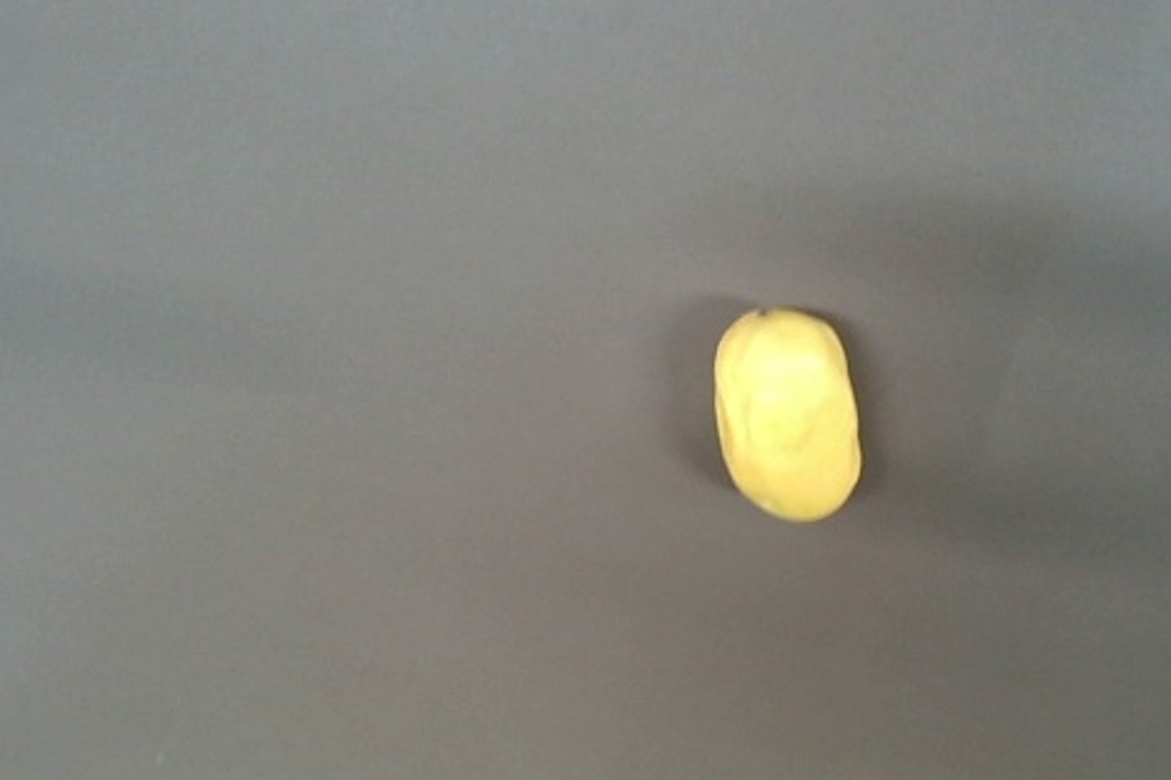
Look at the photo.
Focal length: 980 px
Operator: To pick up the potato, how wide is it across? Roughly is fine. Answer in a sentence.
Robot: For the potato, the width is 55 millimeters.
Operator: real length of the potato? Roughly is fine. Answer in a sentence.
Robot: Judging from the image, the potato is about 84 millimeters long.
